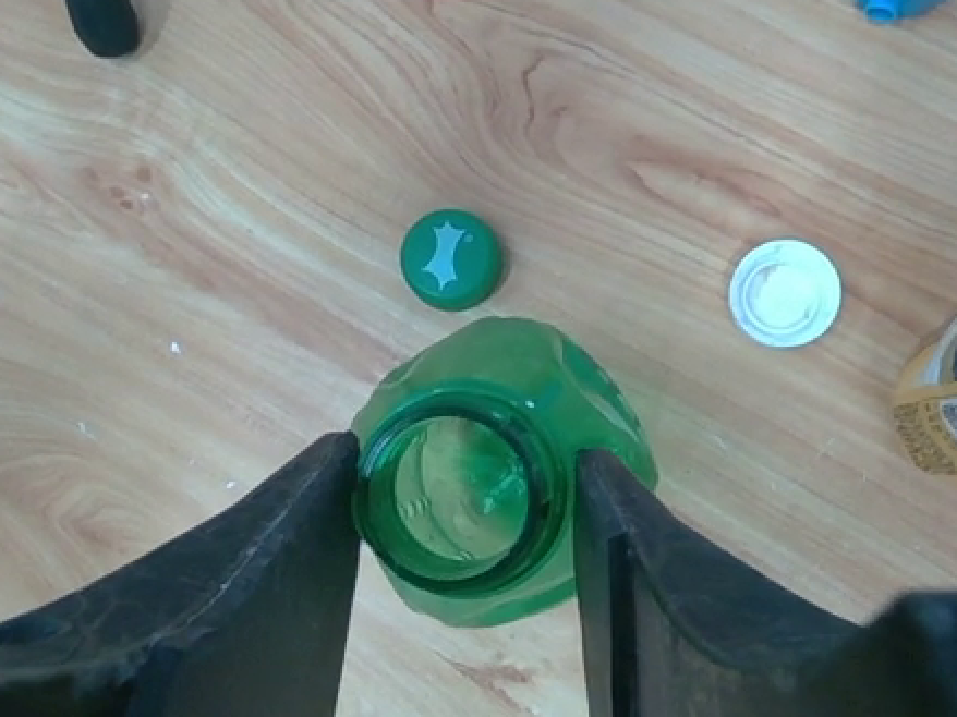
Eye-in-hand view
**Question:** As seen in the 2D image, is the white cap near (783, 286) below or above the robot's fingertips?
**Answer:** above

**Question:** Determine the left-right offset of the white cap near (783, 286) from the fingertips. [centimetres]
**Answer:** 8.6 centimetres to the right

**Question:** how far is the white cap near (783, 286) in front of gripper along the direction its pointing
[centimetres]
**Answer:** 10.3 centimetres

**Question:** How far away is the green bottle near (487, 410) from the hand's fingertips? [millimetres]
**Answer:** 9 millimetres

